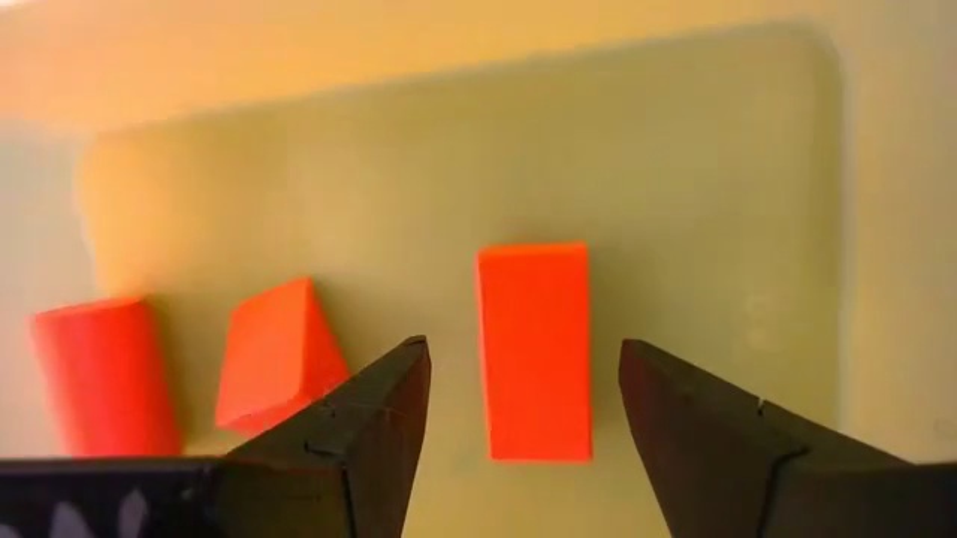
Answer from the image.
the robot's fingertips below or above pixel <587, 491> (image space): above
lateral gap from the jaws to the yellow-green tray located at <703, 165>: 1.9 inches to the right
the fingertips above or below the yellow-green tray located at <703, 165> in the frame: below
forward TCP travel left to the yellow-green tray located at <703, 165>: 1.3 inches
